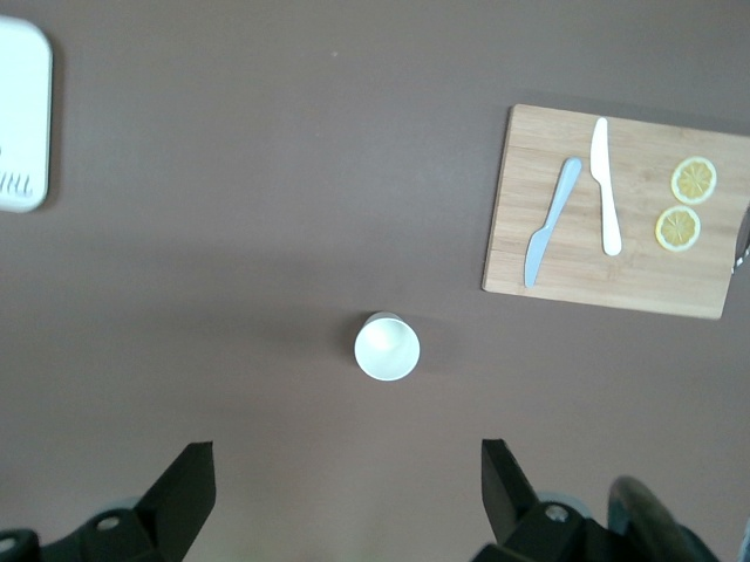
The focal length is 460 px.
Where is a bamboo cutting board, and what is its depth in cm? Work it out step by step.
Position in the image: (649, 278)
Opposite edges: (607, 306), (634, 120)
Size in pixels = √((634 - 607)² + (306 - 120)²) = 188 px
True size ≈ 24.0 cm
Depth = focal length · true size / size in pixels = 460 · 24.0 / 188 = 58.7 cm
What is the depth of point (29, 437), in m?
0.63
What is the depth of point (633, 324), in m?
0.62
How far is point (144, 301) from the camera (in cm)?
60.0
